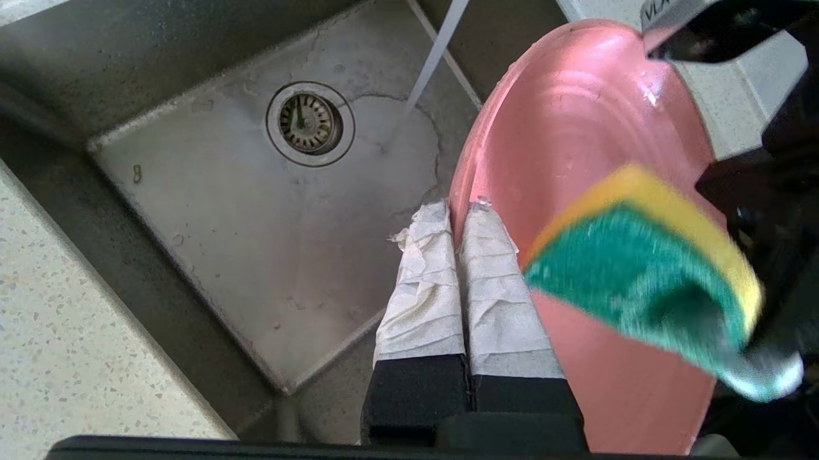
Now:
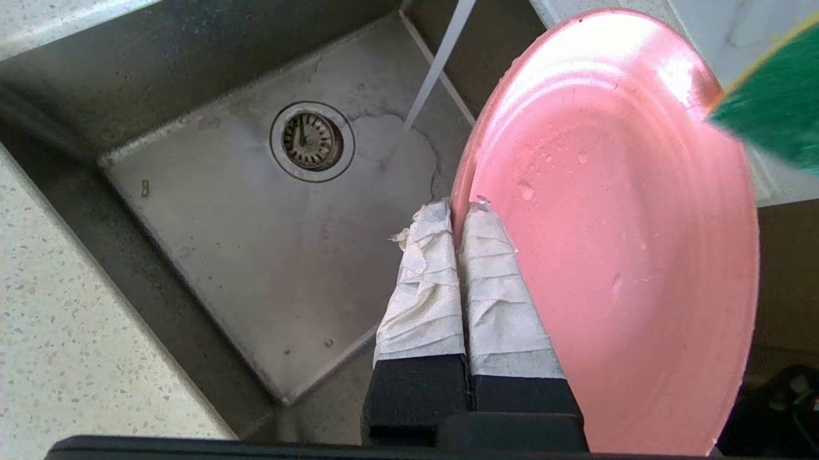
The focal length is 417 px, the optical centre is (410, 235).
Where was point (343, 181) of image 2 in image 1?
[343, 165]
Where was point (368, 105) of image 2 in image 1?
[367, 85]
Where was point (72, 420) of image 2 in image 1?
[60, 420]
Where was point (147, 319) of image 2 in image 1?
[137, 314]
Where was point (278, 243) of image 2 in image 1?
[276, 229]
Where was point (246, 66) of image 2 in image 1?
[239, 44]
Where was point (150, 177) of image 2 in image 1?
[141, 163]
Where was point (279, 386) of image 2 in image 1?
[279, 376]
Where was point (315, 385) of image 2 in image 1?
[316, 374]
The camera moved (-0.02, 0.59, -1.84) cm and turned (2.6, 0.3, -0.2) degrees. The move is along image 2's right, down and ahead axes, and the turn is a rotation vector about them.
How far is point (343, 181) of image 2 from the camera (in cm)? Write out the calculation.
Same point in image 1: (343, 165)
Lens distortion: small
Without the rotation = (343, 165) rotated by (-2.6, -0.3, 0.2) degrees = (341, 184)
Parallax in y = 184 − 181 = 3 px, too small to triangulate
Depth ≈ 59.7 cm
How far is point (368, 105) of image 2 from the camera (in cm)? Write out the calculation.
Same point in image 1: (367, 85)
Lens distortion: small
Without the rotation = (367, 85) rotated by (-2.6, -0.3, 0.2) degrees = (366, 106)
Parallax in x = 366 − 368 = -2 px, too small to triangulate
Depth ≈ 62.6 cm
